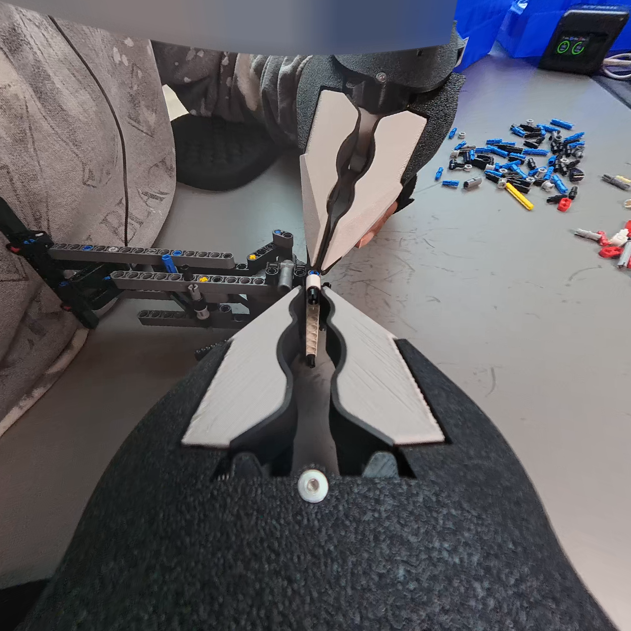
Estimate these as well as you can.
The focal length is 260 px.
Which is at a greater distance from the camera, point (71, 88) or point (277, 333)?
point (71, 88)
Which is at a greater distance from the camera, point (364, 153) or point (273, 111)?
point (273, 111)
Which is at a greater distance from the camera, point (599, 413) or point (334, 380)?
point (599, 413)
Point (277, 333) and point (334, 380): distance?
30 millimetres
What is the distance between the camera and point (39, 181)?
169 millimetres
